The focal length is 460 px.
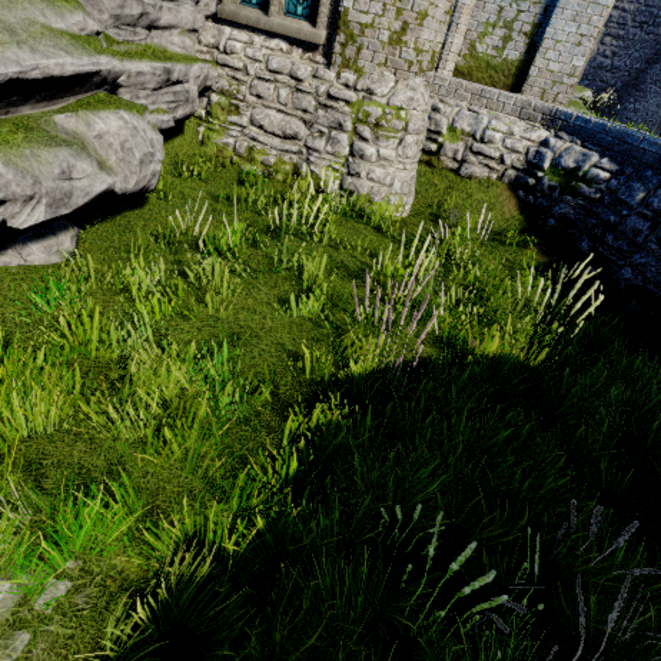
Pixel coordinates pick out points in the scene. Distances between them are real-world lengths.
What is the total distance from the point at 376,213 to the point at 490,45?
5.23 meters

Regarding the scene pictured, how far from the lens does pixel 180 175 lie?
8.73 m

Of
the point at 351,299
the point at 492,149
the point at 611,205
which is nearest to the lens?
the point at 351,299

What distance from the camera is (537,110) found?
29.6ft

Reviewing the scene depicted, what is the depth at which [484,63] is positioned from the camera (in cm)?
1043

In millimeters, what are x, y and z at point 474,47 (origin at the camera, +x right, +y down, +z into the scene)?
(3323, -6583, 10343)

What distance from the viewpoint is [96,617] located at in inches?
110

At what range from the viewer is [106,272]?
5.70 metres

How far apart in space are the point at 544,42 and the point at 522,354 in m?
7.99

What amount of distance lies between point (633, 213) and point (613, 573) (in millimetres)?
6057

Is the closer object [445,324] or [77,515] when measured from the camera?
[77,515]

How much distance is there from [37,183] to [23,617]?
3.81 m

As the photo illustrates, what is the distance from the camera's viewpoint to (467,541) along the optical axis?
145 inches

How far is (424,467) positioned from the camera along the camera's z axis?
398 centimetres

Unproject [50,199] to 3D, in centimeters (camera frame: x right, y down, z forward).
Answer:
(-290, -137, 464)

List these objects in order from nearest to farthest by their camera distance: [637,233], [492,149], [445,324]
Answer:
1. [445,324]
2. [637,233]
3. [492,149]

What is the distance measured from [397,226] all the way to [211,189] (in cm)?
363

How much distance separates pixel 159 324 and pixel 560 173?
24.8ft

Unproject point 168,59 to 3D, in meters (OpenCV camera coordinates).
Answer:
(-2.81, -4.70, 7.66)

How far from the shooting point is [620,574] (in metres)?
3.54

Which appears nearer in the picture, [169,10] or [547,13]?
[169,10]

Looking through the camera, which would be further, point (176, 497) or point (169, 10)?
point (169, 10)

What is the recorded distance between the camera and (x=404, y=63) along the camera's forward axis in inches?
330
